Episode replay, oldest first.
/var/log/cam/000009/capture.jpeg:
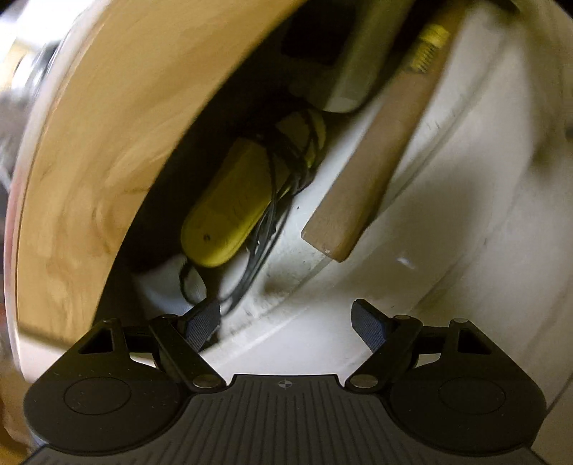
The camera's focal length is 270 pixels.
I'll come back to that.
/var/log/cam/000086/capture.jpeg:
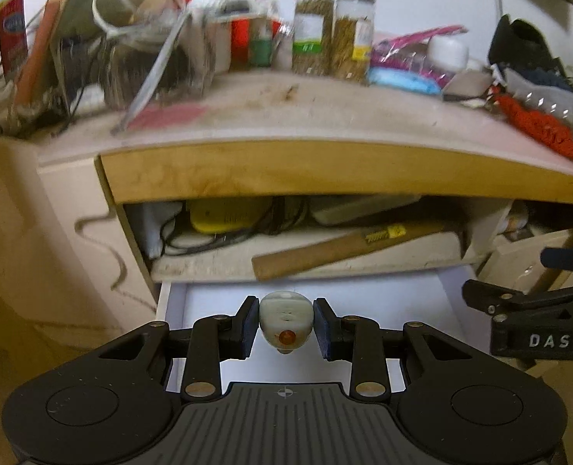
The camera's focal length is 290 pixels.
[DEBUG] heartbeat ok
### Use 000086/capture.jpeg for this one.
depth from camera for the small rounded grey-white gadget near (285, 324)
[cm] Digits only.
13.5

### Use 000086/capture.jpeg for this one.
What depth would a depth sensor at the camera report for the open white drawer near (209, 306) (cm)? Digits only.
37.6

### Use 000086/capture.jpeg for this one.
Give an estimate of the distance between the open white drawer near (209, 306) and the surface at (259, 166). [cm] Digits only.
23.7

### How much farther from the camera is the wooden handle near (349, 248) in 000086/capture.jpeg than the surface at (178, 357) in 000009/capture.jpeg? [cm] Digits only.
25.6

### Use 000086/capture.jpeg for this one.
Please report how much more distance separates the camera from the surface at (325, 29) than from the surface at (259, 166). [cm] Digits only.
11.9

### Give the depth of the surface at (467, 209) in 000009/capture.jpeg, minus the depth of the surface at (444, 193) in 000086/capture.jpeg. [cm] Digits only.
-7.6

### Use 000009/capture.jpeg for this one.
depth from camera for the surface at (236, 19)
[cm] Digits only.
6.4

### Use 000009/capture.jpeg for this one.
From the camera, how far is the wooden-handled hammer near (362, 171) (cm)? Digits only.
14.0

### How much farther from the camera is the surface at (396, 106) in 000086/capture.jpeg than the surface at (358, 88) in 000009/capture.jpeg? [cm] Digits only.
9.9

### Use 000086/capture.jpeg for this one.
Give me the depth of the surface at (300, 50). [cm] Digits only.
35.7

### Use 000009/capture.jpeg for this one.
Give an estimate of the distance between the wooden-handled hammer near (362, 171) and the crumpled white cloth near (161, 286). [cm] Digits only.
17.5

